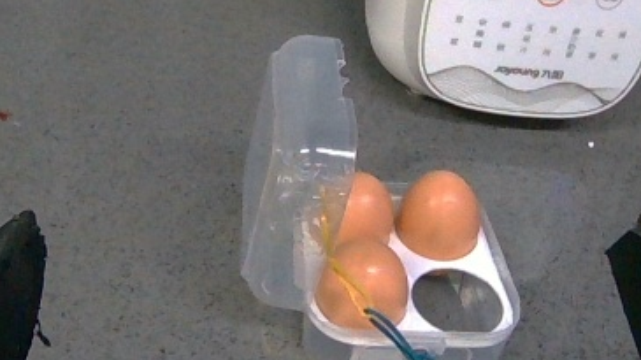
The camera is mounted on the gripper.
Input: To push the egg located at (439, 211) off the nearer of the photo's left and right edges, which side of it do I poke, right or left? Return JSON.
Output: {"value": "left"}
Input: If the image is split into two equal columns numbered 0 and 1 from the right, which holds the egg located at (439, 211), column 1 or column 0? Return JSON.
Output: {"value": "column 0"}
